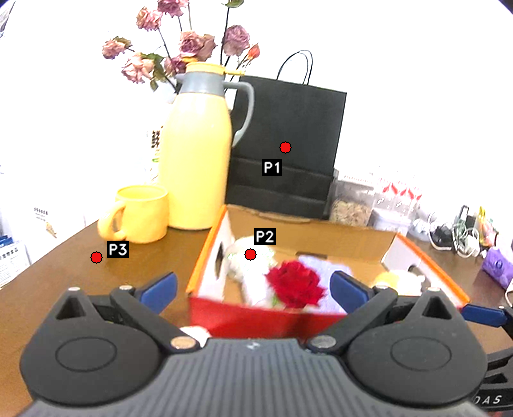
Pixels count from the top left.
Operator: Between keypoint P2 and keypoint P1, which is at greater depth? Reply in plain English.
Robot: Of the pair keypoint P2 and keypoint P1, the one farther out is keypoint P1.
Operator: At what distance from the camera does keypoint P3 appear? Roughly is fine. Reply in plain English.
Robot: Relative to the camera, keypoint P3 sits at a depth of 30cm.
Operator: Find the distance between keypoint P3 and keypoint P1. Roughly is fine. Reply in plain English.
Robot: Keypoint P3 and keypoint P1 sit about 44cm from each other.
